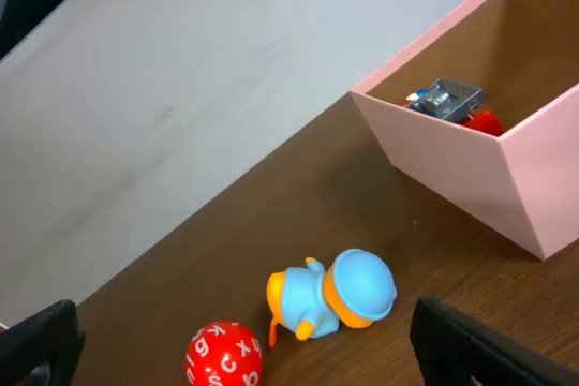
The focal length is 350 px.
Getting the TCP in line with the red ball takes 0.019 meters left and 0.158 meters down.
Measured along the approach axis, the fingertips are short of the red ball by 0.107 meters.
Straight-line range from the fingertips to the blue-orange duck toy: 0.195 meters.
